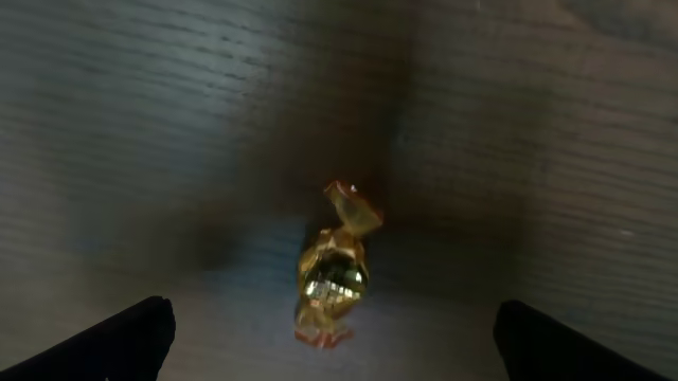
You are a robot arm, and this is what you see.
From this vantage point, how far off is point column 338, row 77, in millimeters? Around 97 mm
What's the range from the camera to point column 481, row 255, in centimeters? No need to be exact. Around 12 cm
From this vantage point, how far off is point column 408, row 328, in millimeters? Around 124 mm
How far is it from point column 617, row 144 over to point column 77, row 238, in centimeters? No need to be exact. Around 17 cm
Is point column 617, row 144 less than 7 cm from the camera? No
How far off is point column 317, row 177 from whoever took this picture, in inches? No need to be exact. Around 4 in
